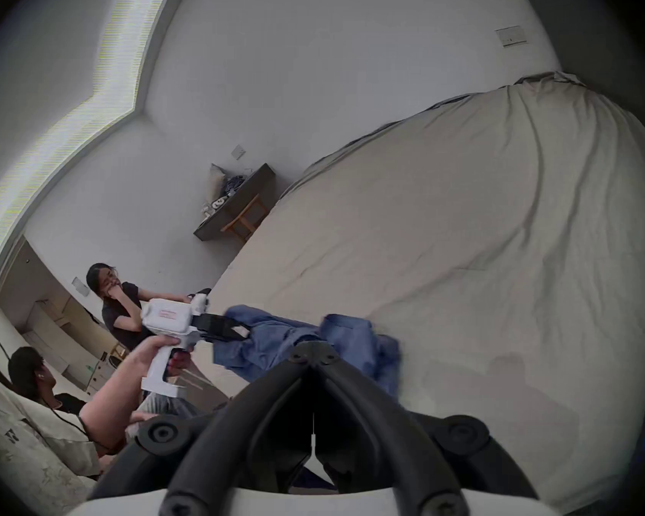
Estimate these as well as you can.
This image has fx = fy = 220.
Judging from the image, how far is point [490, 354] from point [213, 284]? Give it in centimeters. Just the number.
249.1

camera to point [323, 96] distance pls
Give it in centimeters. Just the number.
112.8

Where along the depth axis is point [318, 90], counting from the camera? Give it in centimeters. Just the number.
110.3

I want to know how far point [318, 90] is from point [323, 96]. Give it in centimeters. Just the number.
5.2

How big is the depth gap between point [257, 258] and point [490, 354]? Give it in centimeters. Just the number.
73.3

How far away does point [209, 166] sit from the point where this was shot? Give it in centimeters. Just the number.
201.1

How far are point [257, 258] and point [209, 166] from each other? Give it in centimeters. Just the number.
172.9

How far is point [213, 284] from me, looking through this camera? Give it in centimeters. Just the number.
223.3

